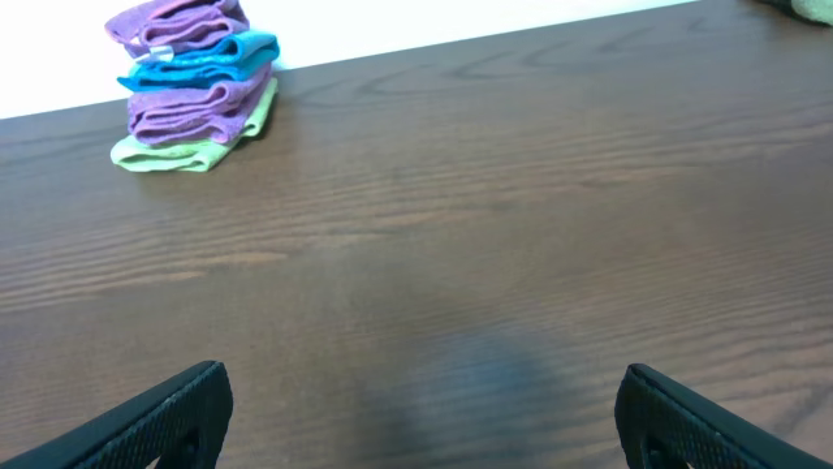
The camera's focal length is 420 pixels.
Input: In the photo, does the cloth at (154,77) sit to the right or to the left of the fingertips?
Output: left
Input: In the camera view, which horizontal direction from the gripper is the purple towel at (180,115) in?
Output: left
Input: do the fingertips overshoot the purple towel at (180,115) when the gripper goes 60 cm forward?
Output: Yes.
